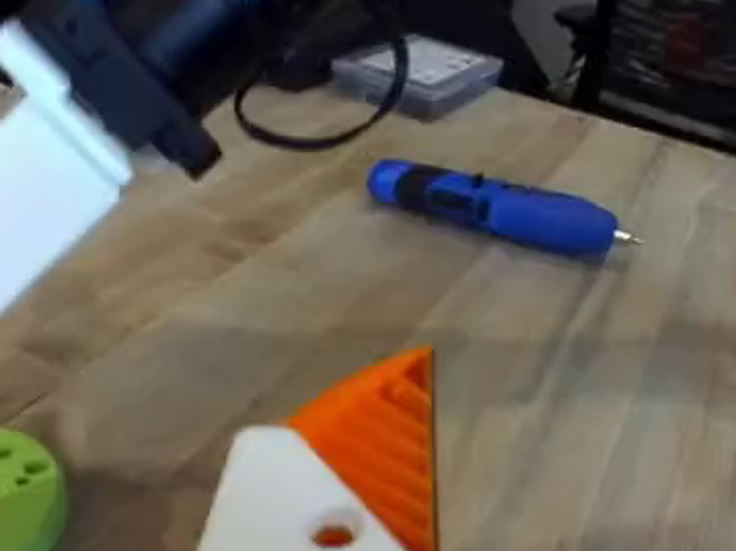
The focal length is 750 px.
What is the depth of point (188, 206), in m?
0.592
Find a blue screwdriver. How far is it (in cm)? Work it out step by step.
Position in the image: (552, 221)
Opposite edges: (369, 175), (640, 243)
Size in pixels = √((640 - 369)² + (243 - 175)²) = 279 px
Real size ≈ 23.4 cm
Distance from the camera = focal length × real size / size in pixels = 750 × 23.4 / 279 = 62.9 cm
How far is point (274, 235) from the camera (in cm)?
57.1
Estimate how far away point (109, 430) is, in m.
0.385
